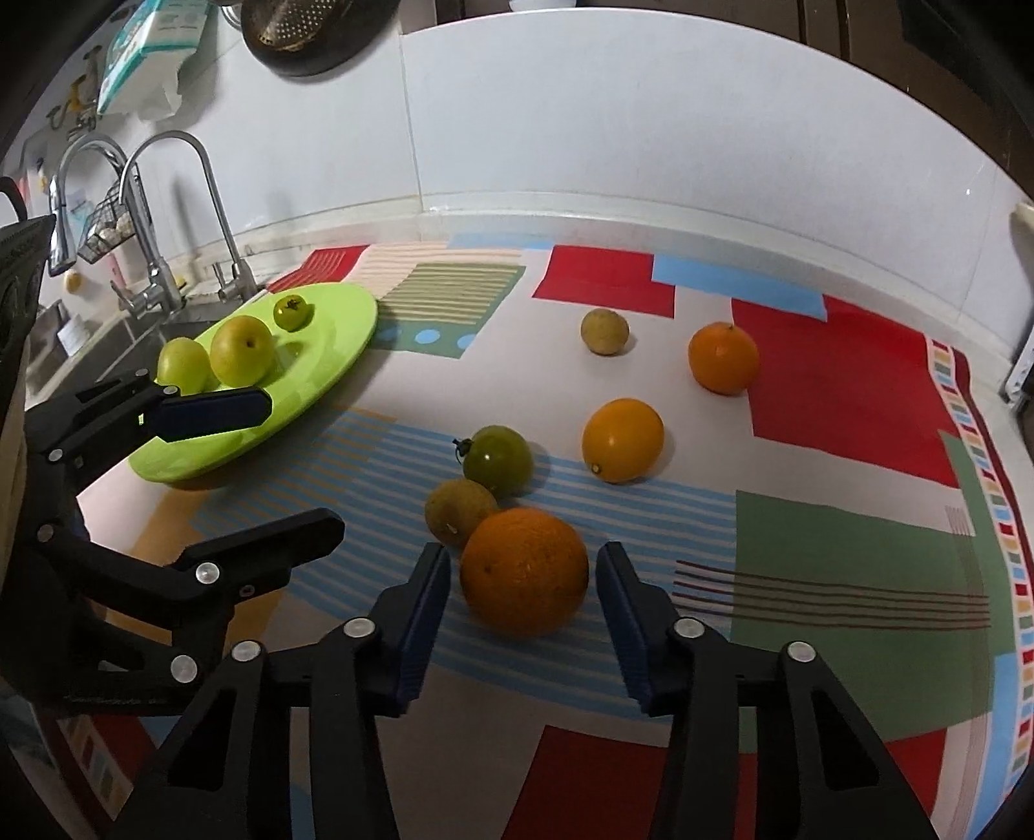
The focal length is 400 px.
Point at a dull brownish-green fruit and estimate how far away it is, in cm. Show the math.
Position in the image: (457, 511)
Edges: (433, 534), (482, 484)
Size in pixels = √((482 − 433)² + (534 − 484)²) = 70 px
Actual size ≈ 2.6 cm
Depth = focal length × actual size ÷ size in pixels = 400 × 2.6 ÷ 70 = 14.9 cm
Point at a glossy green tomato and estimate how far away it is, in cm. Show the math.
Position in the image: (499, 457)
Edges: (467, 439), (530, 481)
Size in pixels = √((530 − 467)² + (481 − 439)²) = 76 px
Actual size ≈ 3.0 cm
Depth = focal length × actual size ÷ size in pixels = 400 × 3.0 ÷ 76 = 15.8 cm
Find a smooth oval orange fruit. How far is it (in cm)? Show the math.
Position in the image: (622, 440)
Edges: (591, 472), (654, 409)
Size in pixels = √((654 − 591)² + (472 − 409)²) = 89 px
Actual size ≈ 3.6 cm
Depth = focal length × actual size ÷ size in pixels = 400 × 3.6 ÷ 89 = 16.2 cm
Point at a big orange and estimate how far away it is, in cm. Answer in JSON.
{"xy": [525, 569], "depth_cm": 10.6}
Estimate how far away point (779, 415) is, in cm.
19.0
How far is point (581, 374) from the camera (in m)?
0.220
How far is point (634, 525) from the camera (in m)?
0.153
